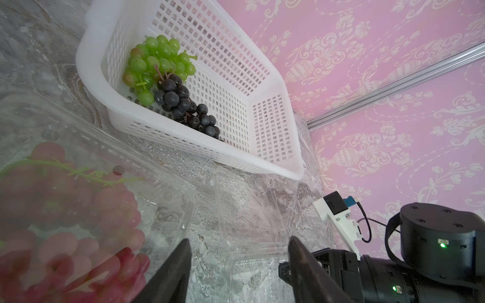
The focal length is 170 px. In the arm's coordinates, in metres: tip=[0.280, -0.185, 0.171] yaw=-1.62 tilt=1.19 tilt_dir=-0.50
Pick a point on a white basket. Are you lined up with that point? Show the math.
White basket: pixel (236, 82)
Where the gripper would land, going straight down: (133, 249)
Error right in the picture ≈ 0.126 m
Error up in the picture ≈ 0.334 m
Picture right, in the arm's axes = (cos(yaw), sin(yaw)) = (cos(-1.62), sin(-1.62)) = (-0.049, -0.999)
Picture up, in the arm's axes = (-sin(yaw), cos(yaw)) = (0.999, -0.049)
Move = error right × picture right + error up × picture up = 0.126 × (-0.049, -0.999) + 0.334 × (0.999, -0.049) = (0.327, -0.142) m
Target = tip + move = (0.280, -0.185) + (0.327, -0.142) = (0.607, -0.327) m
Length of the move = √(0.327² + (-0.142)²) = 0.357 m
Lined up (within 0.02 m)? 0.357 ≥ 0.02, so no
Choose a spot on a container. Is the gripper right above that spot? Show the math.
Container: pixel (39, 221)
Where the gripper would land, going straight down: (133, 249)
Error right in the picture ≈ -0.081 m
Error up in the picture ≈ 0.015 m
Picture right, in the arm's axes = (cos(yaw), sin(yaw)) = (cos(-1.62), sin(-1.62)) = (-0.049, -0.999)
Picture up, in the arm's axes = (-sin(yaw), cos(yaw)) = (0.999, -0.049)
Move = error right × picture right + error up × picture up = -0.081 × (-0.049, -0.999) + 0.015 × (0.999, -0.049) = (0.019, 0.080) m
Target = tip + move = (0.280, -0.185) + (0.019, 0.080) = (0.299, -0.105) m
Length of the move = √(0.019² + 0.080²) = 0.082 m
Lined up (within 0.02 m)? 0.082 ≥ 0.02, so no
